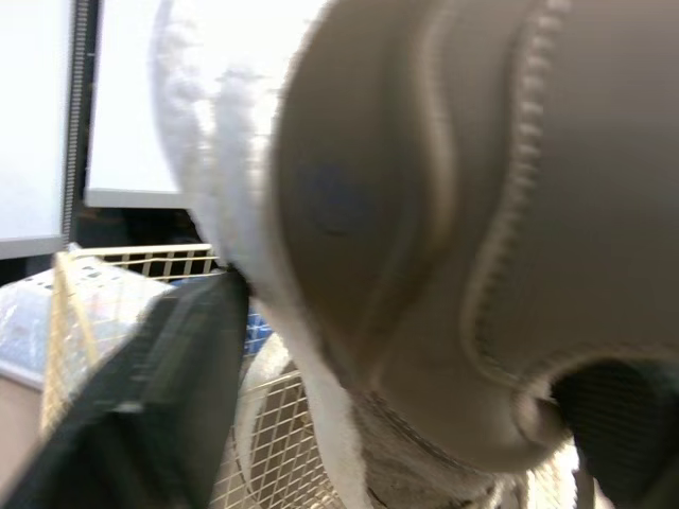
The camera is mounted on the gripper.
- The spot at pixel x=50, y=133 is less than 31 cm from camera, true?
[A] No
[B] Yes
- [A] No
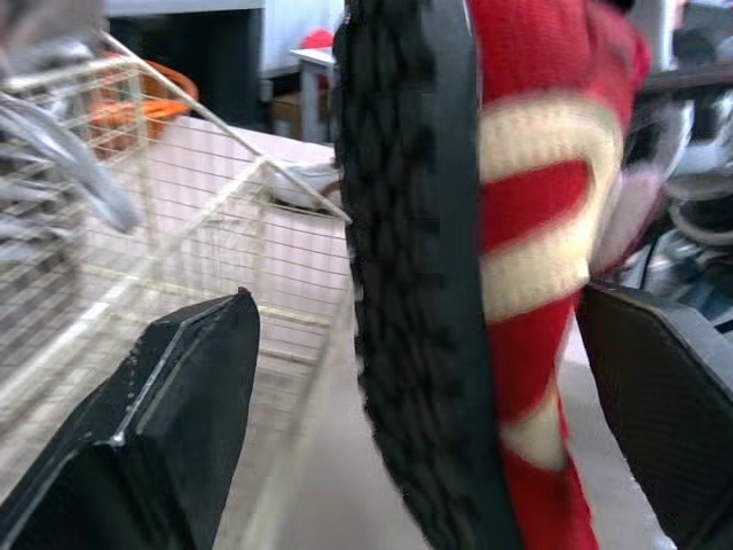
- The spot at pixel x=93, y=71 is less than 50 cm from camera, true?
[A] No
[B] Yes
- [B] Yes
